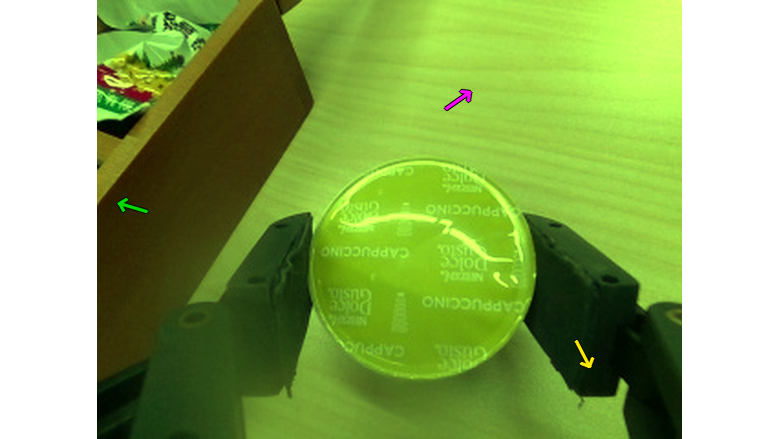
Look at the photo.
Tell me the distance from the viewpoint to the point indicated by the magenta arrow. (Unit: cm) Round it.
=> Approximately 16 cm.
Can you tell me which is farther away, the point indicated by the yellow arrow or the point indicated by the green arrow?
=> The point indicated by the green arrow.
